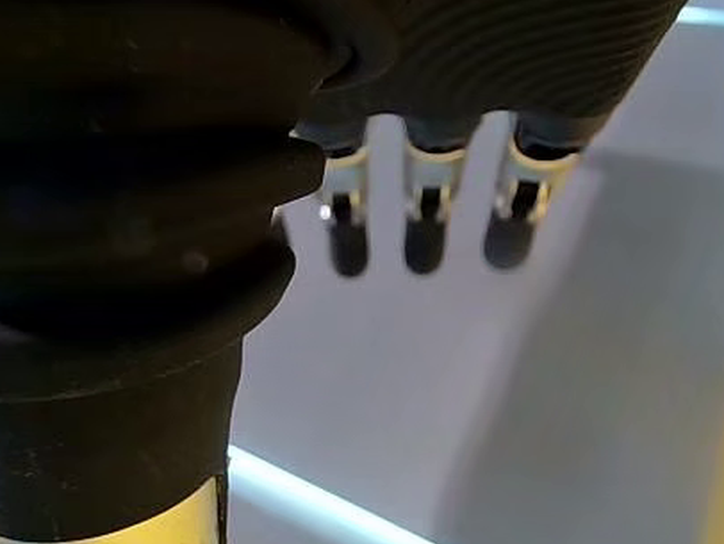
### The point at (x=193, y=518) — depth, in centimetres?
7.5 cm

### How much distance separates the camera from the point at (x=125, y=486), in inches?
2.7 in

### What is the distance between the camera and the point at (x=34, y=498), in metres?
0.064 m

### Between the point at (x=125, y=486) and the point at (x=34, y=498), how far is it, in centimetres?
1.1 cm

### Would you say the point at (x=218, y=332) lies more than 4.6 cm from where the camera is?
yes

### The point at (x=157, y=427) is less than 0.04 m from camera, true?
no

